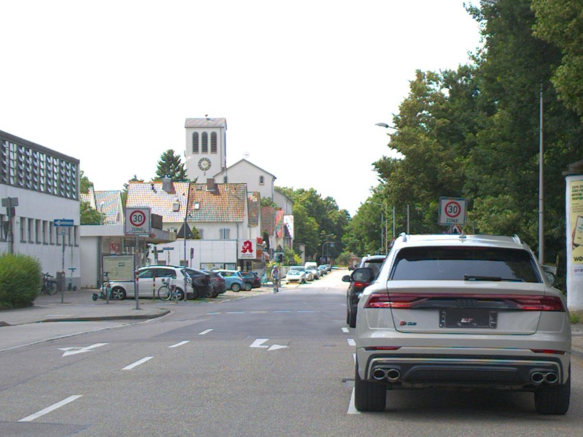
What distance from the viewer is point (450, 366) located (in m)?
14.4

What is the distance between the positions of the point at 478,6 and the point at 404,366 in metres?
30.0

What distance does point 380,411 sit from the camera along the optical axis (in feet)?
49.7

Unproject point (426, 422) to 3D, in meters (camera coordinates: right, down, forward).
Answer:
(1.19, 1.79, 14.87)

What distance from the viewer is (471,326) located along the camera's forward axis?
14469 mm

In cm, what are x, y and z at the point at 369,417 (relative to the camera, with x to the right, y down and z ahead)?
(70, 179, 1530)

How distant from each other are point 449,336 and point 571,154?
122ft

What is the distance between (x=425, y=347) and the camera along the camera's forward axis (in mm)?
14508

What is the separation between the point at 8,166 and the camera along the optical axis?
247ft

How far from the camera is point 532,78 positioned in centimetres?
4837

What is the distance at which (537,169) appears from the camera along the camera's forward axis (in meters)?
49.3

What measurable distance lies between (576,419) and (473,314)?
151 centimetres

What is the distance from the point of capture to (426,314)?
47.8 feet

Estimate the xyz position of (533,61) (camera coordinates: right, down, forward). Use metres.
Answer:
(6.33, -4.08, 44.24)

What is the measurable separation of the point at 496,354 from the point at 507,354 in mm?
98

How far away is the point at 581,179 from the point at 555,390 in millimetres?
30640

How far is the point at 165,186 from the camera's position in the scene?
5640cm
